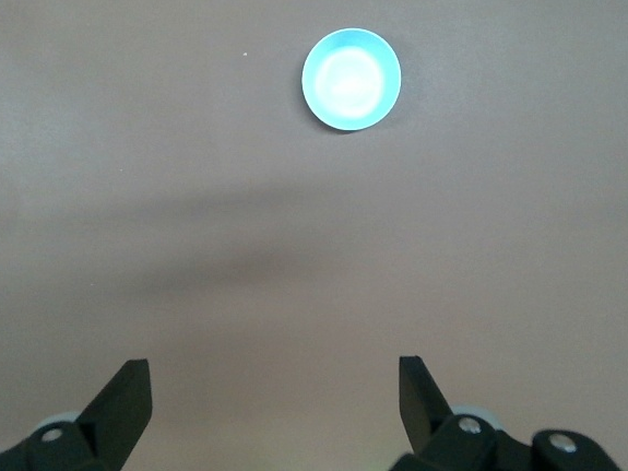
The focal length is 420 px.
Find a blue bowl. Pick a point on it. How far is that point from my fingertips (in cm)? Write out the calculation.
Where the fingertips would meet: at (275, 364), depth ≈ 16.4 cm
Blue bowl: at (352, 67), depth ≈ 54.9 cm
Forward = object depth - fingertip depth = 54.9 - 16.4 = 38.5 cm
Right of the fingertips ≈ 7.5 cm
Down from the fingertips ≈ -24.6 cm
Straight-line distance = √(forward² + right² + down²) = √(38.5² + 7.5² + (-24.6)²) = 46.3 cm
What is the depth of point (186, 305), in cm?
61.1
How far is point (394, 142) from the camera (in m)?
0.564
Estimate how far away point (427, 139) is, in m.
0.561
